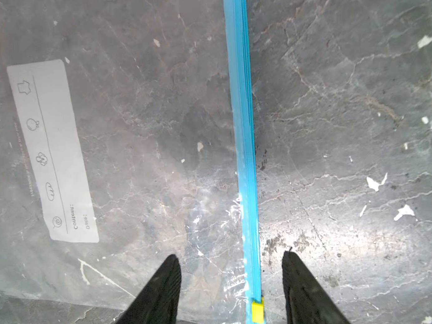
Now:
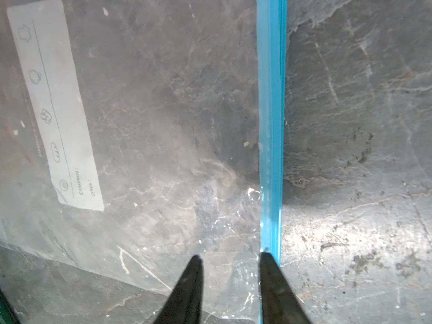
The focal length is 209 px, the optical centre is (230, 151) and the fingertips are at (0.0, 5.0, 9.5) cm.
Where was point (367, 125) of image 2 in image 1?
[262, 143]
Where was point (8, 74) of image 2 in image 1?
[4, 122]
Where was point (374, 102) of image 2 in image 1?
[264, 128]
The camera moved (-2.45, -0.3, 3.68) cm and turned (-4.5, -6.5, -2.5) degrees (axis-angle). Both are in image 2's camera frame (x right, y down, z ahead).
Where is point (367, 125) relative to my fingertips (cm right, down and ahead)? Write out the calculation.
Same point in image 1: (262, 143)
Lens distortion: small
Corrected for the turn = (262, 143) rotated by (4.5, 6.5, 2.5) degrees = (288, 128)
Parallax in x = 288 − 367 = -79 px
Pixels from centre = 288 − 230 = 58 px
Depth = (focal length × move right − pixels from centre × move ahead) ÷ parallax = (209 × (-2.45) − 58 × 3.68) ÷ (-79) = (-512.05 − 213.44) ÷ (-79) = -725.49 ÷ (-79) = 9.2 cm
Right of the camera = (x − centre x) × depth ÷ focal length = (367 − 230) × 9.2 ÷ 209 = 6.0 cm
Down from the camera = (y − centre y) × depth ÷ focal length = (125 − 151) × 9.2 ÷ 209 = -1.1 cm
From the fingertips = (right, down, depth) − fingertips = (6.0, -1.1, 9.2) − (0.0, 5.0, 9.5) = (6.0, -6.1, -0.3) cm
Is that point where the fingertips would close? no
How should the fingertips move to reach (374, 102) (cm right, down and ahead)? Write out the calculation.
Same point in image 1: (264, 128)
Lens distortion: small
Corrected for the turn = (264, 128) rotated by (4.5, 6.5, 2.5) degrees = (291, 112)
Parallax in x = 291 − 374 = -83 px
Pixels from centre = 291 − 230 = 61 px
Depth = (focal length × move right − pixels from centre × move ahead) ÷ parallax = (209 × (-2.45) − 61 × 3.68) ÷ (-83) = (-512.05 − 224.48) ÷ (-83) = -736.53 ÷ (-83) = 8.9 cm
Right of the camera ≈ 6.1 cm
Down from the camera ≈ -1.9 cm
From the fingertips = (right, down, depth) − fingertips = (6.1, -1.9, 8.9) − (0.0, 5.0, 9.5) = (6.1, -6.9, -0.6) cm
Is that point where the fingertips would close? no
